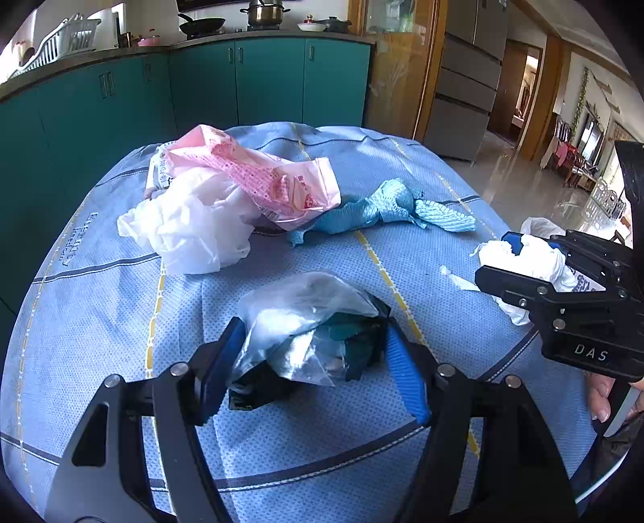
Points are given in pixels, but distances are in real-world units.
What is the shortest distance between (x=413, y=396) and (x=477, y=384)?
0.025m

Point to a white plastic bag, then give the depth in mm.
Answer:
(188, 225), 122 mm

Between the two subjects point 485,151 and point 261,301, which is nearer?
point 261,301

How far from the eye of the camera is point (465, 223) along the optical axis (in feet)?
0.606

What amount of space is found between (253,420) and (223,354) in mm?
46

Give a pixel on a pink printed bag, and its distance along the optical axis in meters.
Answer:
(262,181), 0.131 meters

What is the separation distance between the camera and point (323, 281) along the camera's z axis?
10.8 centimetres

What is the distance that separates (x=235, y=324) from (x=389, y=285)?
0.104 metres

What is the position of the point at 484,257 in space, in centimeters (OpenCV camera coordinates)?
(11.5, -0.1, 13.7)

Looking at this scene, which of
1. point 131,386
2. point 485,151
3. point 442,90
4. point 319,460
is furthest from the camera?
point 485,151

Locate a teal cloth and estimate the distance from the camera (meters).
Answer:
(382, 209), 0.187 meters

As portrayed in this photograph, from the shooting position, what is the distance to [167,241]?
121 mm

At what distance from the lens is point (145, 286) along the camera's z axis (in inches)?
5.82

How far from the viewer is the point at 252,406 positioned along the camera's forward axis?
9.2 cm

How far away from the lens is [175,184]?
5.19 inches

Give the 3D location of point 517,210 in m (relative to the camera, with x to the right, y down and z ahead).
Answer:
(1.485, -0.350, 1.301)

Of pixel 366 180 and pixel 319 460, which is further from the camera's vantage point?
pixel 366 180

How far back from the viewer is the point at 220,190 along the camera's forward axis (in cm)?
14.0

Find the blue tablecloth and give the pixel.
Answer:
(100, 322)

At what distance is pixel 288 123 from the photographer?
1.098 feet

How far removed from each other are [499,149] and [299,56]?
2916 millimetres
